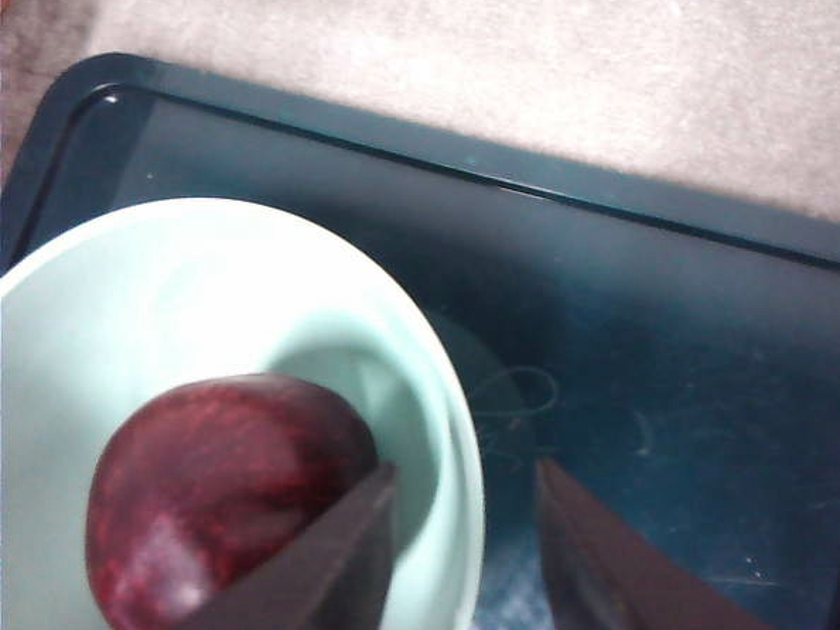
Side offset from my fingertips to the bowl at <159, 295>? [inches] Left 2.9 inches
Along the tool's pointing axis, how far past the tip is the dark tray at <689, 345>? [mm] About 43 millimetres
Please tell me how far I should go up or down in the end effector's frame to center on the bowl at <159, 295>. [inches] Up 1.0 inches
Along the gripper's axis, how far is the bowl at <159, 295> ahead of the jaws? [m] About 0.039 metres
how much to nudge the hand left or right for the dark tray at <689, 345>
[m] Right 0.056 metres
